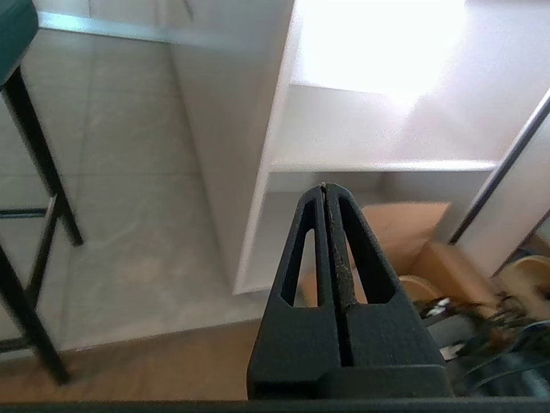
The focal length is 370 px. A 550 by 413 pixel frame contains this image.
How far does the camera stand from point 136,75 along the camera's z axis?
1858 mm

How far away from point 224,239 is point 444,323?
541 mm

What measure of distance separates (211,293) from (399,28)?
81.9 centimetres

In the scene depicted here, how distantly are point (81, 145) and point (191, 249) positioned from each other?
630 mm

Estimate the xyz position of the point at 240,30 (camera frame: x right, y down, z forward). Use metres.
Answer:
(-0.061, -0.323, 0.678)

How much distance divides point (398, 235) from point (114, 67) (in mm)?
1663

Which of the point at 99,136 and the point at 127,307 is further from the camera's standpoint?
the point at 99,136

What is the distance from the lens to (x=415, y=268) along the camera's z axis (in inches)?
38.78

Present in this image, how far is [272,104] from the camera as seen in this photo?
54.1 cm

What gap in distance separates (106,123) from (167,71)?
606mm

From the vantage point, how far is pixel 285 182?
1.115m

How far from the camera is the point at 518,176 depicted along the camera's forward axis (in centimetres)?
80.5

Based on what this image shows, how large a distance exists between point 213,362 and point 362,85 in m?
0.779

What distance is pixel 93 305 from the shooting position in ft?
2.932

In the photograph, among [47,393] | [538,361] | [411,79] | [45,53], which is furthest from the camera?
[45,53]

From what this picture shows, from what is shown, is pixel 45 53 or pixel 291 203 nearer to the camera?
pixel 291 203

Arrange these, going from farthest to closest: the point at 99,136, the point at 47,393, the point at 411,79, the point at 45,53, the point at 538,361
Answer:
the point at 45,53 → the point at 99,136 → the point at 411,79 → the point at 47,393 → the point at 538,361

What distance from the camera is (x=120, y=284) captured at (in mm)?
950

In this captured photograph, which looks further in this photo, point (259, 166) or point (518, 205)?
point (518, 205)

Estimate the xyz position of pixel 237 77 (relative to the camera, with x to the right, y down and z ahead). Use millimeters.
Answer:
(-71, -253, 727)

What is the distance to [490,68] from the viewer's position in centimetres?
82.4

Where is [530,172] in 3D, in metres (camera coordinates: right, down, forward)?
(0.567, -0.074, 0.777)

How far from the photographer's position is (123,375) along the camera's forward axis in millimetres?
787
